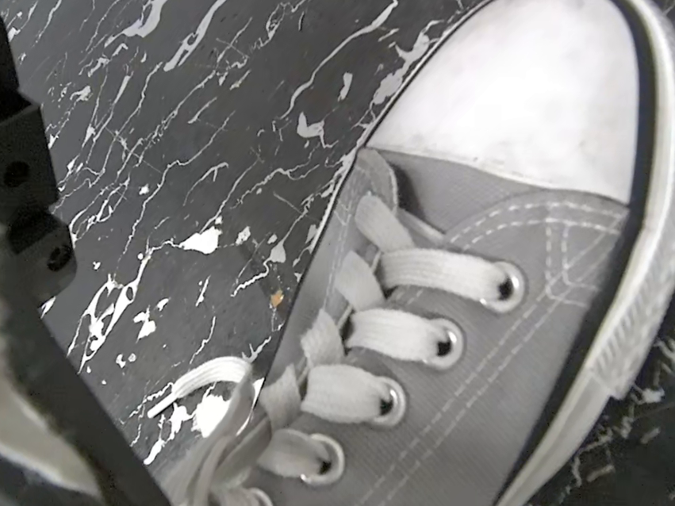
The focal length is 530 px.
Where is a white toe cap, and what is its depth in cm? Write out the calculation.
Position in the image: (521, 103)
Endpoints: (431, 55), (638, 104)
Size in pixels = sqrt((638 - 431)^2 + (104 - 55)^2) = 213 px
True size: about 5.1 cm
Distance = focal length * true size / size in pixels = 530 * 5.1 / 213 = 12.7 cm
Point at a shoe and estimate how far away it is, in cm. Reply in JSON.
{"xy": [489, 281], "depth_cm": 10.8}
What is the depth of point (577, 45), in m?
0.117
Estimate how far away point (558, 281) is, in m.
0.107
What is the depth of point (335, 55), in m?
0.217
